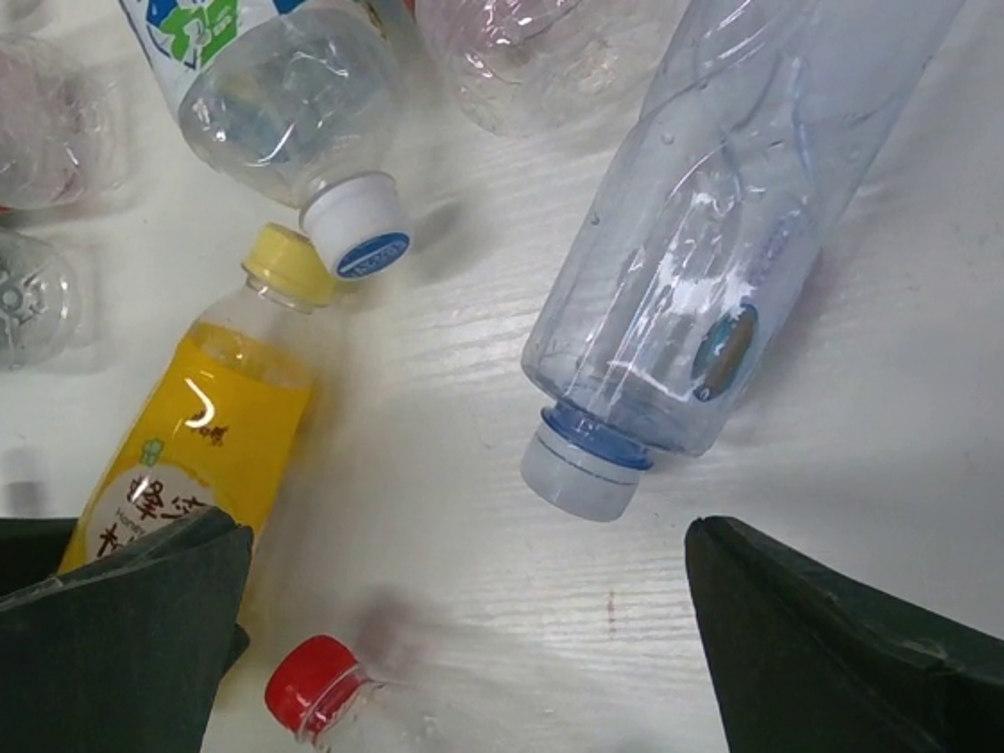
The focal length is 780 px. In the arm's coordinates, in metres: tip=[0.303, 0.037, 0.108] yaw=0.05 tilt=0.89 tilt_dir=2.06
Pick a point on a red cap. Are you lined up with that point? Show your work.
Red cap: at (312, 684)
Going straight down, the gripper lands at: (575, 476)
Gap right in the picture ≈ -0.092 m
Gap up in the picture ≈ -0.077 m
Picture right, in the arm's axes = (cos(yaw), sin(yaw)) = (cos(0.05), sin(0.05)) = (0.999, 0.050)
Picture up, in the arm's axes = (-sin(yaw), cos(yaw)) = (-0.050, 0.999)
Move = gap right × picture right + gap up × picture up = -0.092 × (0.999, 0.050) + (-0.077) × (-0.050, 0.999) = (-0.088, -0.082) m
Target = tip + move = (0.303, 0.037) + (-0.088, -0.082) = (0.215, -0.045) m
Distance to move = √((-0.088)² + (-0.082)²) = 0.120 m
Lined up (within 0.02 m)? 0.120 ≥ 0.02, so no
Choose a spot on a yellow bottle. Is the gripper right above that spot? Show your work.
Yellow bottle: at (206, 448)
Going straight down, the gripper lands at: (575, 476)
Gap right in the picture ≈ -0.131 m
Gap up in the picture ≈ 0.000 m
Picture right, in the arm's axes = (cos(yaw), sin(yaw)) = (cos(0.05), sin(0.05)) = (0.999, 0.050)
Picture up, in the arm's axes = (-sin(yaw), cos(yaw)) = (-0.050, 0.999)
Move = gap right × picture right + gap up × picture up = -0.131 × (0.999, 0.050) + 0.000 × (-0.050, 0.999) = (-0.131, -0.007) m
Target = tip + move = (0.303, 0.037) + (-0.131, -0.007) = (0.172, 0.030) m
Distance to move = √((-0.131)² + (-0.007)²) = 0.131 m
Lined up (within 0.02 m)? 0.131 ≥ 0.02, so no
